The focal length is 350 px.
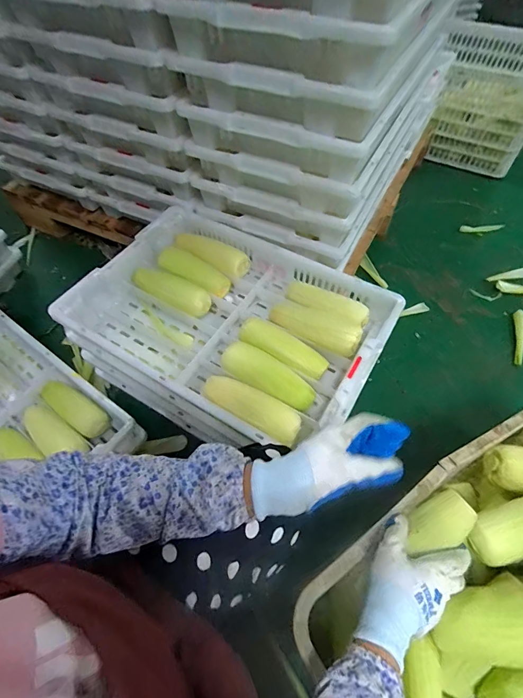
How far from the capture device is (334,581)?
0.440 m

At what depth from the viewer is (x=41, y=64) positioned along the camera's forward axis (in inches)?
27.38

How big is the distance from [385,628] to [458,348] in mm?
824

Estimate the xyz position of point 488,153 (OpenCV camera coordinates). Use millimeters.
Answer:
(935, -802, 1445)

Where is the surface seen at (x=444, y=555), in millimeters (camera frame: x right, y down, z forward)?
(215, 243, 414)

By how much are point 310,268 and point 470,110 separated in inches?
46.69

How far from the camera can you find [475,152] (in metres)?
1.461

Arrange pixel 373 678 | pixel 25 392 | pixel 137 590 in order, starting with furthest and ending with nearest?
pixel 25 392
pixel 137 590
pixel 373 678

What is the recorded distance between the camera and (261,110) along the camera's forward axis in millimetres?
655

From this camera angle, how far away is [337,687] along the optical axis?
12.92 inches

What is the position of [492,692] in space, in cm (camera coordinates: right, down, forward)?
(26.7, 39.7, 40.7)

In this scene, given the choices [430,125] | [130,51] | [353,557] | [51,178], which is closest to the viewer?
[353,557]

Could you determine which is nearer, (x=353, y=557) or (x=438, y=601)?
(x=438, y=601)

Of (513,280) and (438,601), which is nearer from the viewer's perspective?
(438,601)

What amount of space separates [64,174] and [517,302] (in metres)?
1.405

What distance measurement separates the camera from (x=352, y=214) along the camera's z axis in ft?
2.397

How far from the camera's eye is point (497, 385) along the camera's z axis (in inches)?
36.45

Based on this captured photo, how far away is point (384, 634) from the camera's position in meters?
0.357

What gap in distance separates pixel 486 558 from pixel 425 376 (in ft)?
1.808

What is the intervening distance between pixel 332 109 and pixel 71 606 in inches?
28.77

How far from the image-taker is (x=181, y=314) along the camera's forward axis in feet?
2.510

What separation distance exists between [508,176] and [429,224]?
0.527 metres

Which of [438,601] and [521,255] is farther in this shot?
[521,255]
